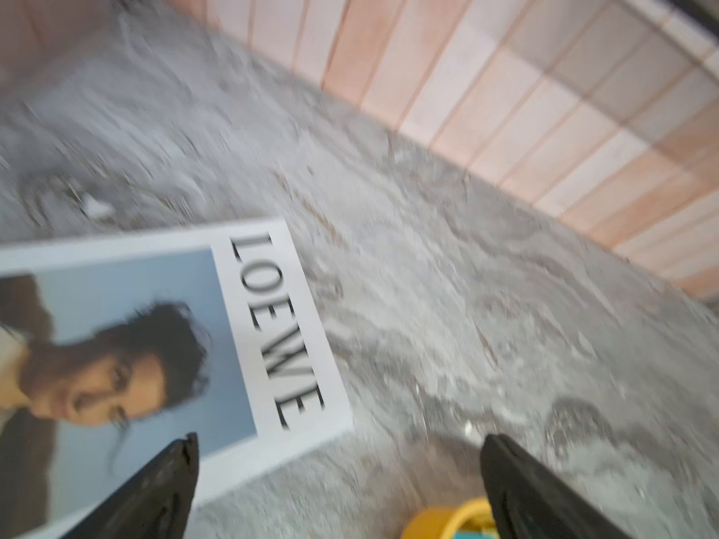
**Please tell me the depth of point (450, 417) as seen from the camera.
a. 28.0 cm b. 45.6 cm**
a

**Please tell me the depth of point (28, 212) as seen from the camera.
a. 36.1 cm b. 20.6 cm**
b

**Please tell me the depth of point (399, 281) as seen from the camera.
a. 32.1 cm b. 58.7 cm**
a

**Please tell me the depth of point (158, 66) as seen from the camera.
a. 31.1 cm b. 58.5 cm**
a

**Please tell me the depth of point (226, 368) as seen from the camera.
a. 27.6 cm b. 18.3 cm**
b

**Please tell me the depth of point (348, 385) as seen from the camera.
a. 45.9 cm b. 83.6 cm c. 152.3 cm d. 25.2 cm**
d

